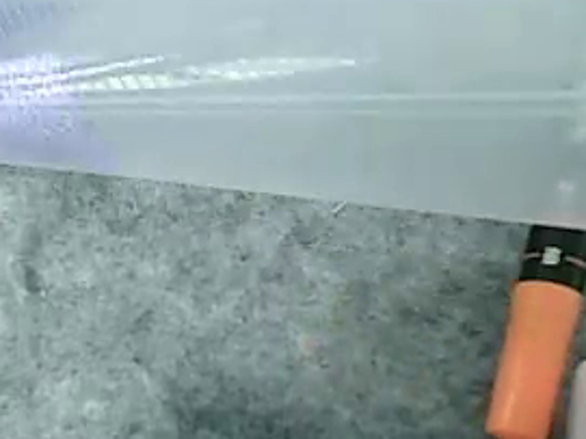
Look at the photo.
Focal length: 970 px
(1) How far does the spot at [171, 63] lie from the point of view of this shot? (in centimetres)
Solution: 19.3
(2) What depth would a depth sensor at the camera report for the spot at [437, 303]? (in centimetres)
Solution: 17.5
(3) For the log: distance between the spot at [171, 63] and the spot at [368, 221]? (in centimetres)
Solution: 5.0
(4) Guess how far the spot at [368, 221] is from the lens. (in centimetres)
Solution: 18.2
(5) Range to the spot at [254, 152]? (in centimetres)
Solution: 18.6
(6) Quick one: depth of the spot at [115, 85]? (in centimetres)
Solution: 19.2
